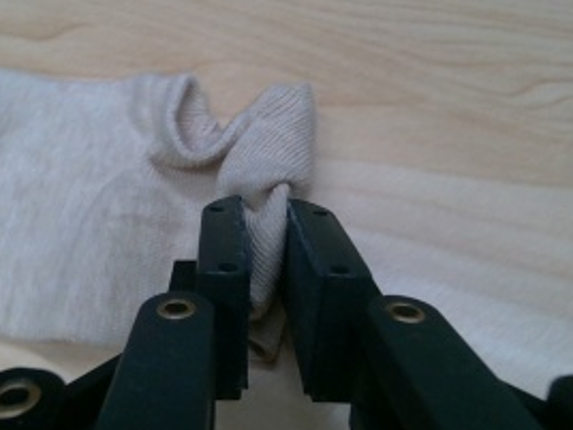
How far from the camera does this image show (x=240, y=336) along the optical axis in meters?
0.075

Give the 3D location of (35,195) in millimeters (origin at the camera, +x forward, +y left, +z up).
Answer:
(106, 61, 5)

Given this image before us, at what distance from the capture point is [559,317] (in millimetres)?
118

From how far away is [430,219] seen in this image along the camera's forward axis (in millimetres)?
128

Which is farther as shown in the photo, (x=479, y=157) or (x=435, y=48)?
(x=435, y=48)

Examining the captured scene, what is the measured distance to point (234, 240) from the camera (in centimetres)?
8.2

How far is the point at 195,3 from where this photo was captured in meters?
0.165

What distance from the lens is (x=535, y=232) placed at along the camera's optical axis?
0.422ft

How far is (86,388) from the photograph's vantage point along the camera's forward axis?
0.061 m

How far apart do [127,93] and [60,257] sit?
5.7cm

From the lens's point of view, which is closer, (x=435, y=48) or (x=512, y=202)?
(x=512, y=202)

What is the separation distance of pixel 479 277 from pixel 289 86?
2.70 inches

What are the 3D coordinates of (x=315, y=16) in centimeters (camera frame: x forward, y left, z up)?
(16.5, -0.9, 6.9)

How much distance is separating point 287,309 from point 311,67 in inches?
3.52

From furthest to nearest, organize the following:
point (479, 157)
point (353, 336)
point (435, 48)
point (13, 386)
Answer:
point (435, 48) → point (479, 157) → point (353, 336) → point (13, 386)

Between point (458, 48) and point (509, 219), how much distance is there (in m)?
0.063

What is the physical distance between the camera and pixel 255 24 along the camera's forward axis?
161 millimetres

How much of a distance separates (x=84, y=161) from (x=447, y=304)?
0.316 feet

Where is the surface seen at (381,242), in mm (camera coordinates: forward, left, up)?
(124, -24, -7)

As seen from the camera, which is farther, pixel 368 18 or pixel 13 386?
pixel 368 18

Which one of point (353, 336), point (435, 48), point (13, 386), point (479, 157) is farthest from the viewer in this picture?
point (435, 48)

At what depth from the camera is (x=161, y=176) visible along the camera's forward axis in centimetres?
11.0

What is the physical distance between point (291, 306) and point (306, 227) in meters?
0.015
